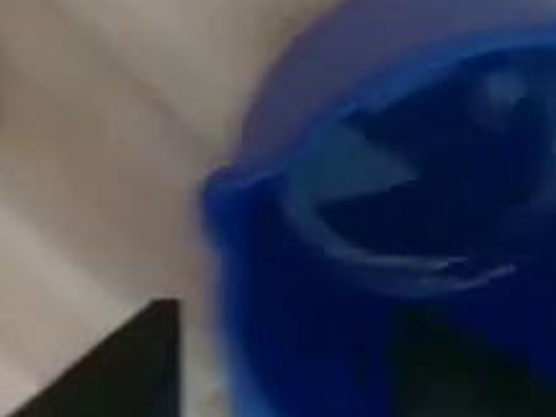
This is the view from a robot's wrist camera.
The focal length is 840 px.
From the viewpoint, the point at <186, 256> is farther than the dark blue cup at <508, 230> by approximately 1.1 in.
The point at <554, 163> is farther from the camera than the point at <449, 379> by 1.8 in.
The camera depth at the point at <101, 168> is 5.9 in.
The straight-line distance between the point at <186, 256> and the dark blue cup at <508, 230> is 2.4 in.
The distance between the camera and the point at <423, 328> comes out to 3.8 in.
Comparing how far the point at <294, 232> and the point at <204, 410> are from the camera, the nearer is the point at <294, 232>.
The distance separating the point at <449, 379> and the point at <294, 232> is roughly 2.1 in.
